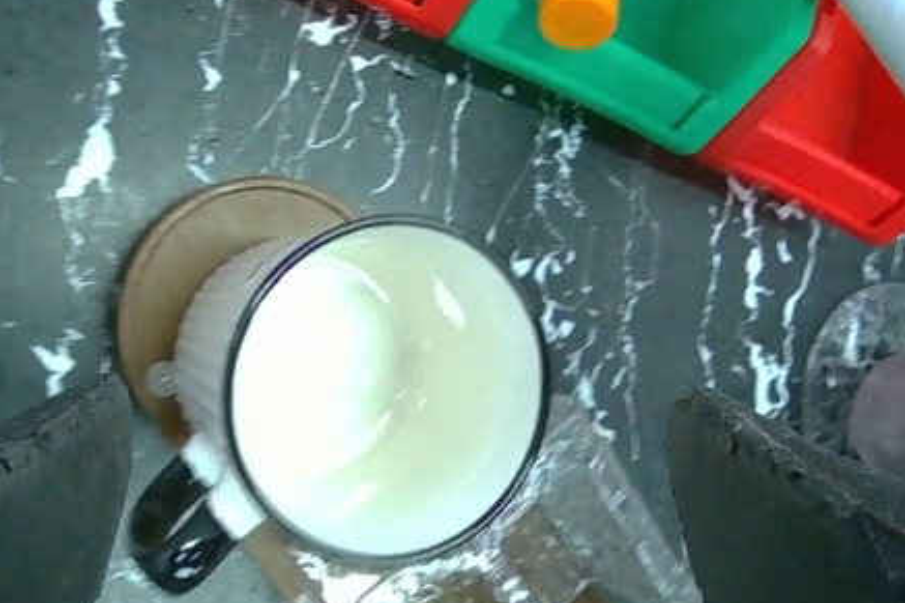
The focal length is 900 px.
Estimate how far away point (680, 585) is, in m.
0.276
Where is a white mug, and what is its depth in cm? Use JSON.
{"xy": [363, 353], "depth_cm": 31.4}
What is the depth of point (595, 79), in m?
0.347
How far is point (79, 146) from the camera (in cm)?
30.9
